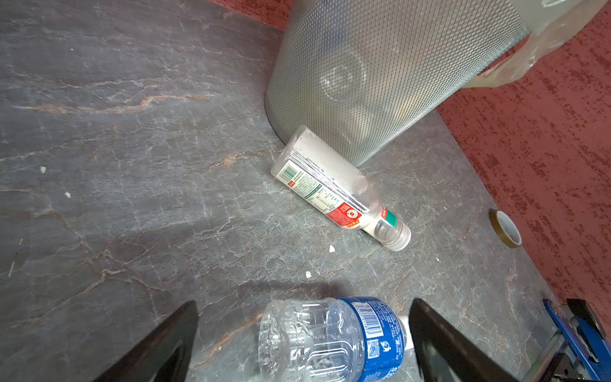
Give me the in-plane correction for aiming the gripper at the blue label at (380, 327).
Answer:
right 0.069 metres, down 0.097 metres
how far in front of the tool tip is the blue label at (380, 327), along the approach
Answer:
around 0.055 metres
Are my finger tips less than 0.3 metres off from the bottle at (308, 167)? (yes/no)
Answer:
yes
